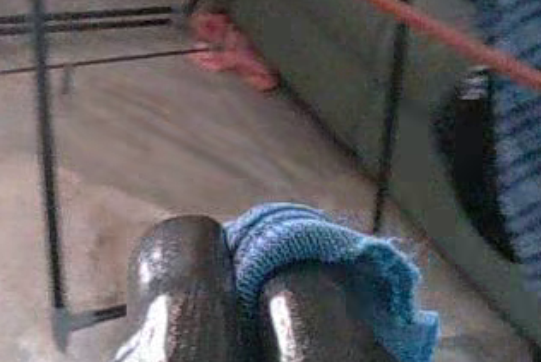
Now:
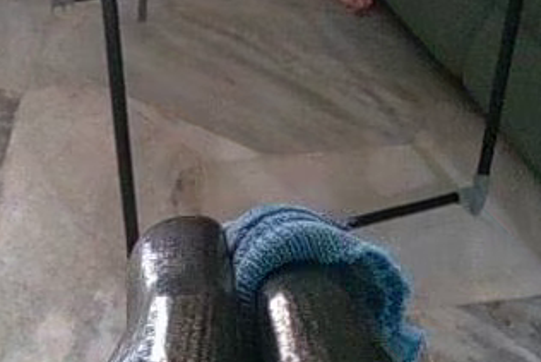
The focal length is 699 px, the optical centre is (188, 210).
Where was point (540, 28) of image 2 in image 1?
[417, 104]
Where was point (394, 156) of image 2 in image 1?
hidden
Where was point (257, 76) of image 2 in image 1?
[172, 146]
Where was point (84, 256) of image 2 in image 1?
[9, 308]
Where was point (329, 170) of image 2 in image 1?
hidden
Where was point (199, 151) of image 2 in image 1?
[119, 212]
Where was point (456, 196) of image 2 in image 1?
hidden
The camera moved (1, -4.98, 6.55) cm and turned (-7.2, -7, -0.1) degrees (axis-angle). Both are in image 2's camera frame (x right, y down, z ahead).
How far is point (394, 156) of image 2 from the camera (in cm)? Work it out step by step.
Match in image 1: hidden, so can't triangulate
Depth ≈ 108.3 cm
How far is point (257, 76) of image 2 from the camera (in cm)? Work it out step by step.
Match in image 1: (172, 146)
Lens distortion: small
With the camera's turn undone = (172, 146) rotated by (7.2, 7, 0.1) degrees = (258, 55)
Shift in y = 55 − 76 = -21 px
Pixels from centre = 55 − 210 = -155 px
Depth = (focal length × move down − pixels from centre × move ahead) ÷ shift = (699 × (-4.98) − (-155) × 6.55) ÷ (-21) = (-3481.02 − (-1015.25)) ÷ (-21) = -2465.77 ÷ (-21) = 117.4 cm
